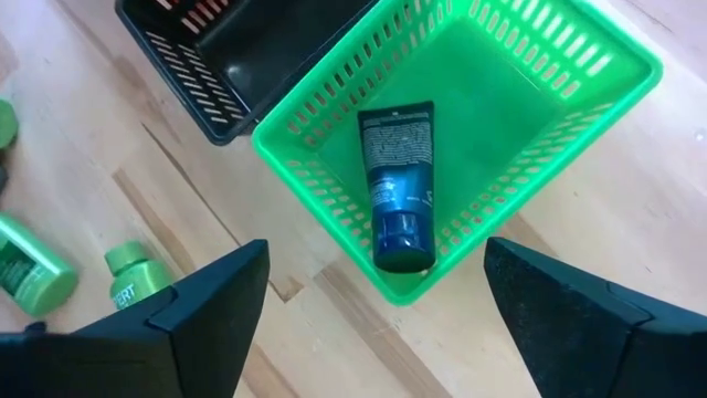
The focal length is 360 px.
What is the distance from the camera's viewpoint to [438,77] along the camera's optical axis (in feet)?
0.705

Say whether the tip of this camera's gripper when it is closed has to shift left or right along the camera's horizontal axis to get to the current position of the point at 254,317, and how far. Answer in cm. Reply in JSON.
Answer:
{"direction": "left", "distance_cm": 3.6}

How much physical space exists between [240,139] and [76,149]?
0.442ft

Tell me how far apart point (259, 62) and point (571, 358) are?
234mm

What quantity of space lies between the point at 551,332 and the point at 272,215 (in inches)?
7.27

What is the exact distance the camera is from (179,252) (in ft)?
0.810

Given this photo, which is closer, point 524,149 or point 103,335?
point 103,335

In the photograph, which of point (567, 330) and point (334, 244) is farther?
point (334, 244)

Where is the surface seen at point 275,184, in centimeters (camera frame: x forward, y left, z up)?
(23.5, 5.0, 1.0)

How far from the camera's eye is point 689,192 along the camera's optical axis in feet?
0.623

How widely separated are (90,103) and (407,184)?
251 mm

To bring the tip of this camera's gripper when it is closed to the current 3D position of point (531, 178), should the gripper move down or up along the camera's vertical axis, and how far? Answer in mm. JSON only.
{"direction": "up", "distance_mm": 28}

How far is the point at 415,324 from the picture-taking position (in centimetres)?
21.4

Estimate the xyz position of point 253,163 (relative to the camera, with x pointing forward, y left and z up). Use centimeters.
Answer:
(23.9, 6.6, 2.4)

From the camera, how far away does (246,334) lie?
0.290 feet

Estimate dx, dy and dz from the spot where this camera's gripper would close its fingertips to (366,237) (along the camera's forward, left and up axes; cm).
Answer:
(7.6, 0.3, -0.1)

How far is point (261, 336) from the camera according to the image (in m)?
0.233

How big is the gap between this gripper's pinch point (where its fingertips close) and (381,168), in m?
0.081

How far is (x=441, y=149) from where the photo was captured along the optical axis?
8.39 inches

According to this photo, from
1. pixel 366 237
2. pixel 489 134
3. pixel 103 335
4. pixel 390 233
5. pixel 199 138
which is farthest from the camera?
pixel 199 138

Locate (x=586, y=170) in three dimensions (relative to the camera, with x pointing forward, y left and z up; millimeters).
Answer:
(200, -131, 16)

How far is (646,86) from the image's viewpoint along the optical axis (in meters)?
0.144

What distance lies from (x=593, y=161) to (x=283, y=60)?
197mm

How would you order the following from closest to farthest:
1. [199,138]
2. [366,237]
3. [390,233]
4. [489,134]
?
[390,233]
[366,237]
[489,134]
[199,138]

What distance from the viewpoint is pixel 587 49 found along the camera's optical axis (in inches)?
6.39

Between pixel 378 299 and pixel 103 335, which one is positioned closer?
pixel 103 335

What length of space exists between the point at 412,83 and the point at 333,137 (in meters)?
0.058
